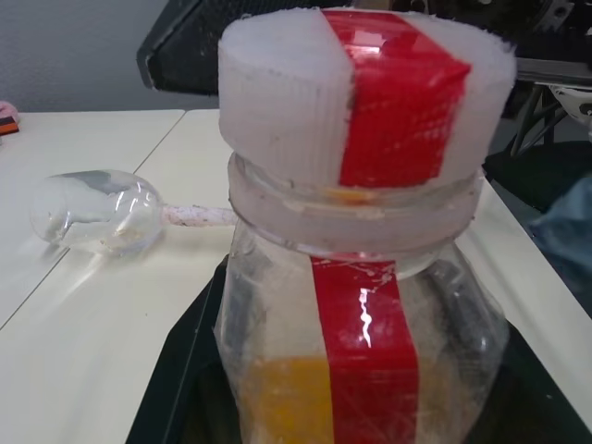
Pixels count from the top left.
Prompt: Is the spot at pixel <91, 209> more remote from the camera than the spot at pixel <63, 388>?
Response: yes

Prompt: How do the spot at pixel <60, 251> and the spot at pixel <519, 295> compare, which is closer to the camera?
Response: spot at pixel <519, 295>

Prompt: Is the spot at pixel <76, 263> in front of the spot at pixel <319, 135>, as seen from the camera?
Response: no

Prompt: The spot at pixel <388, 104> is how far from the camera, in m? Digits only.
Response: 0.060

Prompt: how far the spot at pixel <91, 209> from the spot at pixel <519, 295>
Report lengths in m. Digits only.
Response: 0.323

